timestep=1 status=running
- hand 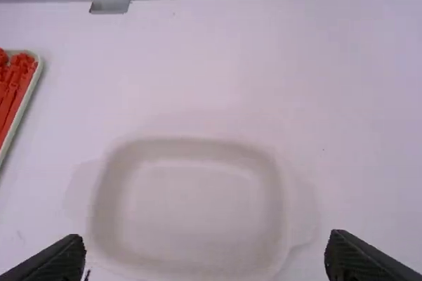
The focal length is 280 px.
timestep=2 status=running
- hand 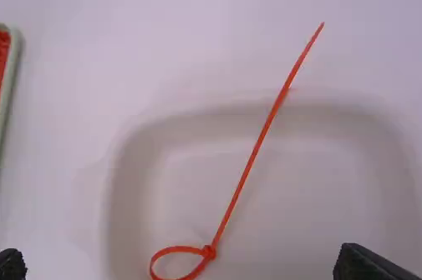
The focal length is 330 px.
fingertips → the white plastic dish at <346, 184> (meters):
0.157
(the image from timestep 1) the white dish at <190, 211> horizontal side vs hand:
left
